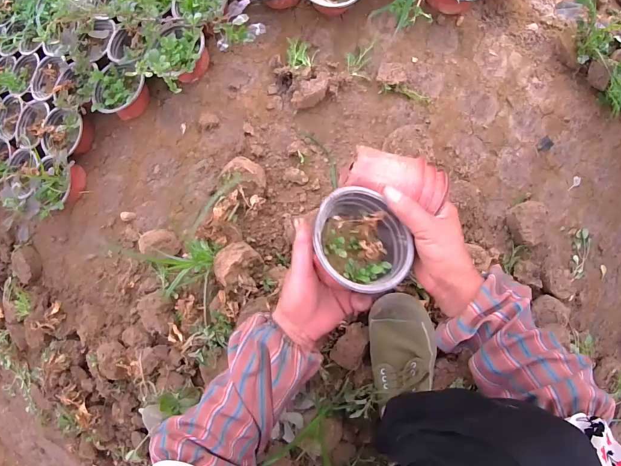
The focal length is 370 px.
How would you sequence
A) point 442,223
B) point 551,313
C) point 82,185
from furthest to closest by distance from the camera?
point 82,185 → point 551,313 → point 442,223

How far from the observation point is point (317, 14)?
1.773 feet

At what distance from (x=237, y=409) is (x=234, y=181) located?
30.3 centimetres

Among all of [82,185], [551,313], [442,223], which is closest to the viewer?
[442,223]

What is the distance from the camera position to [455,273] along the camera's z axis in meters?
0.322

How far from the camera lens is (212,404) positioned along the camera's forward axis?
34.1 centimetres

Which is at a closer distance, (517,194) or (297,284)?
(297,284)

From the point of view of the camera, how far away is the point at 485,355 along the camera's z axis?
308 millimetres

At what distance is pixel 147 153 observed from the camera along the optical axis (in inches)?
22.71

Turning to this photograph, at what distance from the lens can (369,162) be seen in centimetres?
36.2

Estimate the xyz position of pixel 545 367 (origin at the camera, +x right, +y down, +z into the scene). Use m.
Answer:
(0.222, 0.127, 0.279)

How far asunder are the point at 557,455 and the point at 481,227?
0.435 meters

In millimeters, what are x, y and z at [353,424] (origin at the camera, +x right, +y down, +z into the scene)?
(70, 304, 529)

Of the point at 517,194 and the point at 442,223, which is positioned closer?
the point at 442,223

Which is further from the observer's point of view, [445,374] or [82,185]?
[82,185]

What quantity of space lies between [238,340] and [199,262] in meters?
0.173

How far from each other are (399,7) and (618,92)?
43.4 cm

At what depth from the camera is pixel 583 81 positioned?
50.2 centimetres

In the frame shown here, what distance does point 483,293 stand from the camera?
302 mm

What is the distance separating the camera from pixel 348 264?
1.120 ft

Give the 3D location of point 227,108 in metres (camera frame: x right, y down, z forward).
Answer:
(-0.136, -0.203, 0.569)

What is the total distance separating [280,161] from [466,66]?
34.5 cm

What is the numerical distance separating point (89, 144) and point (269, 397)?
54.8cm
